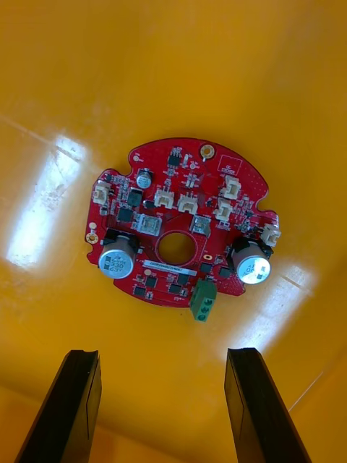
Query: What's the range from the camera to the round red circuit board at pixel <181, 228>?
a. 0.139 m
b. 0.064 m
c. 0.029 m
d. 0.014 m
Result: a
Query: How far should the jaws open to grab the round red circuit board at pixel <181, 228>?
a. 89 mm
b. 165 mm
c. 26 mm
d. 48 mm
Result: a
